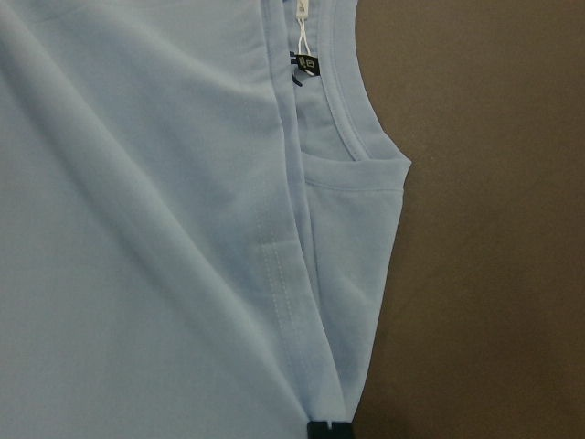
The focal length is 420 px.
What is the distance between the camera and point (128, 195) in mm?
246

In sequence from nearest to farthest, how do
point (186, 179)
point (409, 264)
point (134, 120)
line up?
point (409, 264), point (186, 179), point (134, 120)

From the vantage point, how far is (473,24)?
274mm

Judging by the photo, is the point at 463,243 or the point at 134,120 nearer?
the point at 463,243

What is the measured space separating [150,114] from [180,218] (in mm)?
79

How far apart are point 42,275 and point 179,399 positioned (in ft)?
0.346

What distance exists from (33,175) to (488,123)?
275mm

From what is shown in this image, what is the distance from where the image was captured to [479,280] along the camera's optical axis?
0.679 ft

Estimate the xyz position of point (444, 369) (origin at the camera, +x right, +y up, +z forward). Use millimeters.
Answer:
(69, -69, 192)

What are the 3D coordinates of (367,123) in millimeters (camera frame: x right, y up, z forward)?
(44, 56, 251)

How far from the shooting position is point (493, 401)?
0.185 metres

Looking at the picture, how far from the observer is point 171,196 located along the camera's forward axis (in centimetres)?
24.3

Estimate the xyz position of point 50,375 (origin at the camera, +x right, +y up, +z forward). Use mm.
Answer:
(-121, -78, 209)

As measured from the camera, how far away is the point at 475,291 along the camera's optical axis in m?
0.205

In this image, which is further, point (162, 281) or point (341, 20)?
point (341, 20)

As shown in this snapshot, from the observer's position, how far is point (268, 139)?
0.251m

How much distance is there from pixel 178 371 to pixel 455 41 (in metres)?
0.254

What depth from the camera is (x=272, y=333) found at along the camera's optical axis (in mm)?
204

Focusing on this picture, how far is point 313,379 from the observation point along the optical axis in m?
0.189

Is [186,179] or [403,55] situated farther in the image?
[403,55]

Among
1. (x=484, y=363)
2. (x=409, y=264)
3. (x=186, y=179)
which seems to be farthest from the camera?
(x=186, y=179)

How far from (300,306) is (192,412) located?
6.9cm

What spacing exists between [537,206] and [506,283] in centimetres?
4.7
